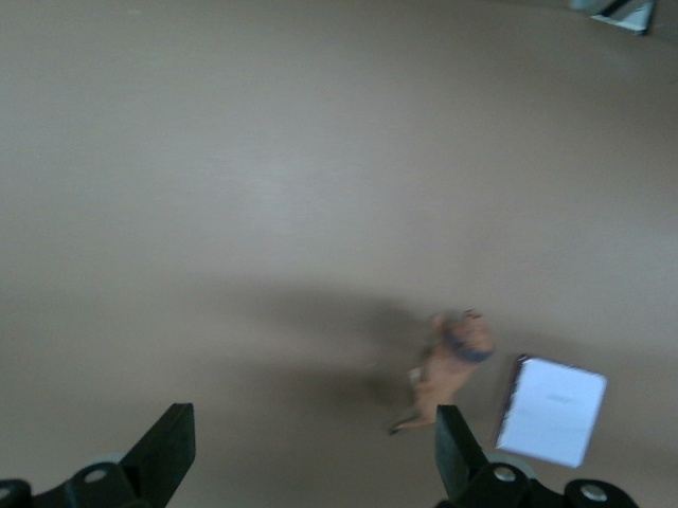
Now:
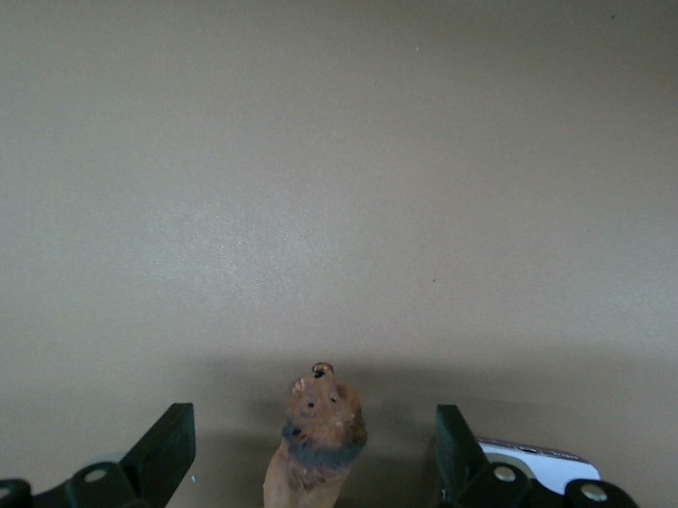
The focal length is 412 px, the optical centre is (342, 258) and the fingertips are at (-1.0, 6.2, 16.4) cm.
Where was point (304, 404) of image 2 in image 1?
[464, 331]
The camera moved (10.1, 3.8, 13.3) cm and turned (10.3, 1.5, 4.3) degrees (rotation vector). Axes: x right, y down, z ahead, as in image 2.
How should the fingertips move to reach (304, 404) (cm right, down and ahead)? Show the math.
Same point in image 1: (464, 331)
Lens distortion: small
With the camera's turn undone = (464, 331) rotated by (-10.3, -1.5, -4.3) degrees = (466, 400)
Shift in x = 466 − 304 = 162 px
Pixels from centre = 466 − 342 = 124 px
Depth = (focal length × move right − pixels from centre × move ahead) / shift = (412 × 10.1 − 124 × 13.3) / 162 = (4161.2 − 1649.2) / 162 = 2512 / 162 = 15.5 cm
Right of the camera = (x − centre x) × depth / focal length = (304 − 342) × 15.5 / 412 = -1.4 cm
Down from the camera = (y − centre y) × depth / focal length = (404 − 258) × 15.5 / 412 = 5.5 cm
From the fingertips = (right, down, depth) − fingertips = (-1.4, 5.5, 15.5) − (-1.0, 6.2, 16.4) = (-0.4, -0.7, -0.9) cm
Would the fingertips close on that exact spot? yes
